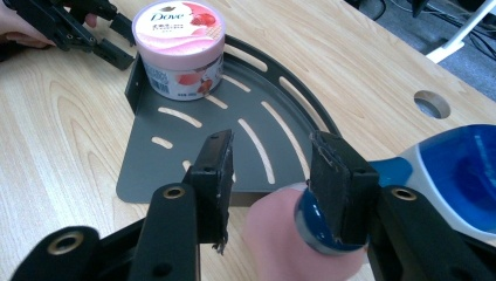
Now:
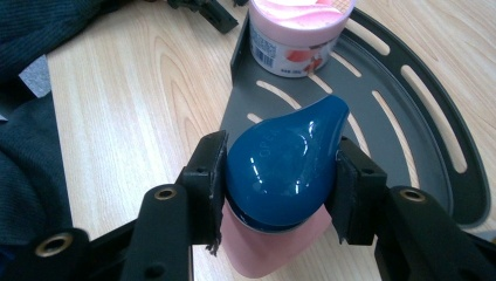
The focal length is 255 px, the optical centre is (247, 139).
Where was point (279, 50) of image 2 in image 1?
[169, 77]
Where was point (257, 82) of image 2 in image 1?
[159, 109]
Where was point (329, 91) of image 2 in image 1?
[225, 107]
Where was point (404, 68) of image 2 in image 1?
[280, 79]
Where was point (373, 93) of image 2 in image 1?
[262, 103]
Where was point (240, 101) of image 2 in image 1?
[143, 127]
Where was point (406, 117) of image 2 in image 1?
[291, 118]
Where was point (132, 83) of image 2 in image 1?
[26, 128]
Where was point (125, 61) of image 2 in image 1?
[16, 108]
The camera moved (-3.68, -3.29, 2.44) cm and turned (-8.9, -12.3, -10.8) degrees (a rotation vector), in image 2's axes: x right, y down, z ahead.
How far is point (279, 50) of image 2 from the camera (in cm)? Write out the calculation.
In image 1: (169, 77)
Lens distortion: small
With the camera's turn undone = (169, 77) rotated by (8.9, 12.3, 10.8) degrees = (240, 27)
Parallax in x = 240 − 279 = -39 px
Pixels from centre = 240 − 247 = -7 px
Depth = (focal length × move right − pixels from centre × move ahead) / parallax = (255 × (-3.68) − (-7) × 2.44) / (-39) = (-938.4 − (-17.08)) / (-39) = -921.32 / (-39) = 23.6 cm
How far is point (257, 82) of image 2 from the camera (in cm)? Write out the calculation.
In image 1: (159, 109)
Lens distortion: small
With the camera's turn undone = (159, 109) rotated by (8.9, 12.3, 10.8) degrees = (225, 59)
Parallax in x = 225 − 257 = -32 px
Pixels from centre = 225 − 247 = -22 px
Depth = (focal length × move right − pixels from centre × move ahead) / parallax = (255 × (-3.68) − (-22) × 2.44) / (-32) = (-938.4 − (-53.68)) / (-32) = -884.72 / (-32) = 27.6 cm
